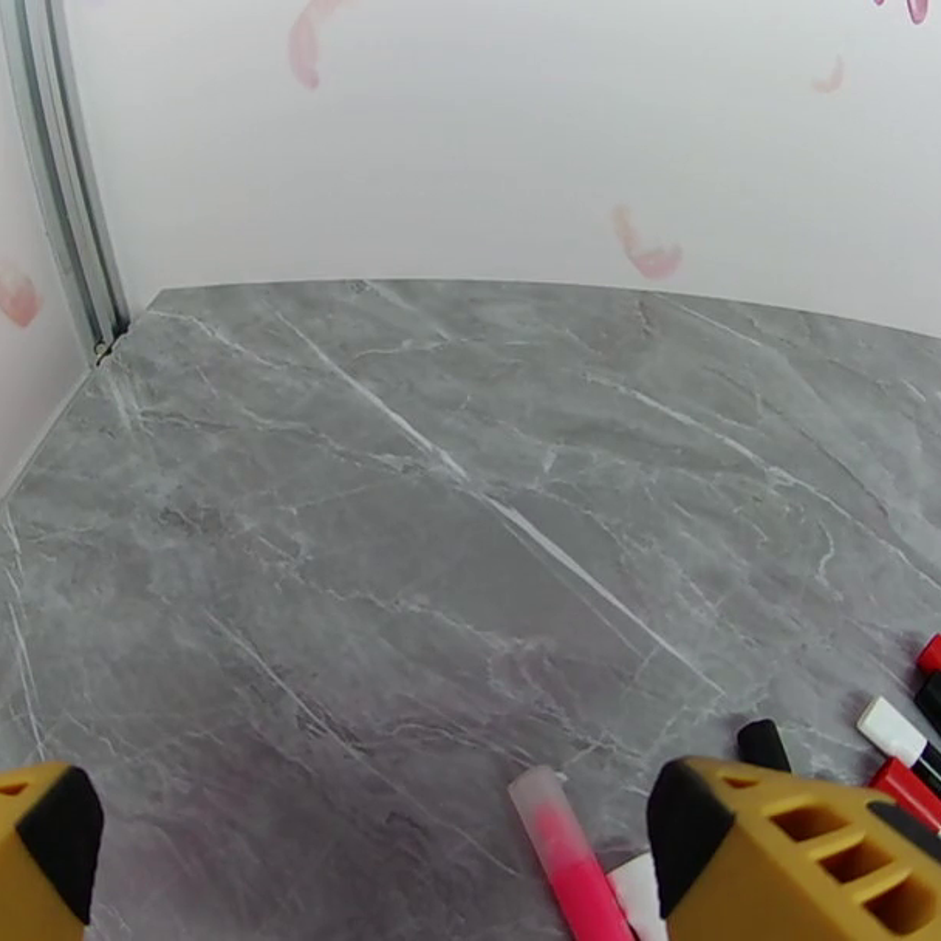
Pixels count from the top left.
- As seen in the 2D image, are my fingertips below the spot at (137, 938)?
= No
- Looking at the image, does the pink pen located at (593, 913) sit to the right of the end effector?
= Yes
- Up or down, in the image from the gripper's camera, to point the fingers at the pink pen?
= down
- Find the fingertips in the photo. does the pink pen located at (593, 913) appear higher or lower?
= Lower
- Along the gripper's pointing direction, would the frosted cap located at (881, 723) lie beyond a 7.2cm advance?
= No
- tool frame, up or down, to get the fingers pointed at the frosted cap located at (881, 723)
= Down
